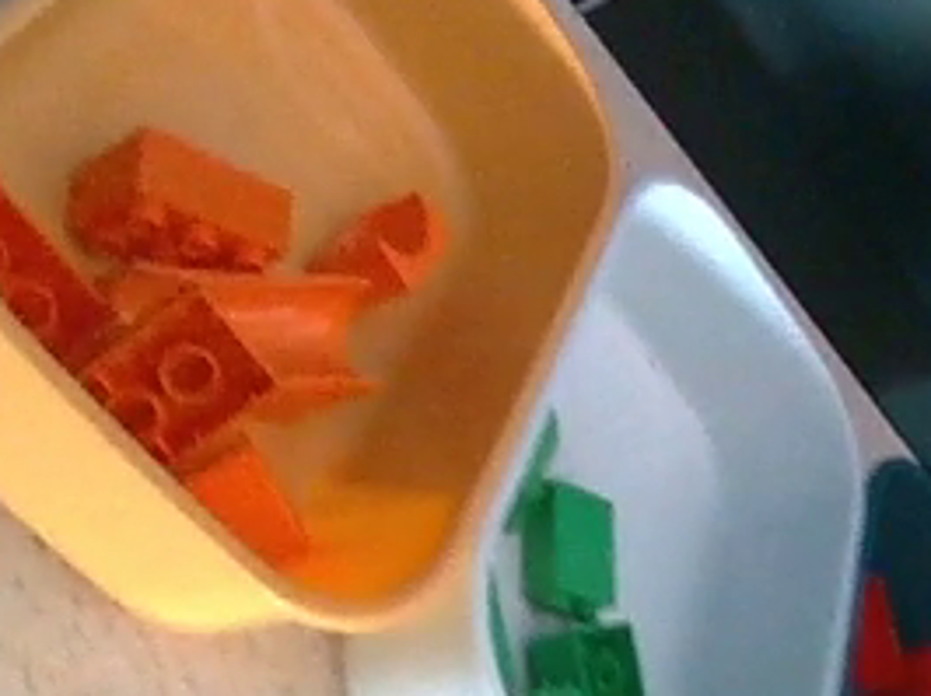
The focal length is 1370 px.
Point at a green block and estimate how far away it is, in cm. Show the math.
Position in the image: (565, 526)
Edges: (568, 484), (568, 613)
Size in the image = 613 - 484 = 129 px
Physical size ≈ 4.3 cm
Depth = focal length · physical size / size in the image = 1370 · 4.3 / 129 = 45.7 cm
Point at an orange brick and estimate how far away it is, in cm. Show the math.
Position in the image: (145, 201)
Edges: (70, 182), (287, 217)
Size in the image = √((287 - 70)² + (217 - 182)²) = 220 px
Physical size ≈ 5.5 cm
Depth = focal length · physical size / size in the image = 1370 · 5.5 / 220 = 34.2 cm
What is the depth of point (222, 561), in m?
0.282
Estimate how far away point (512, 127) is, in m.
0.474
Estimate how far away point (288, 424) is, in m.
0.388
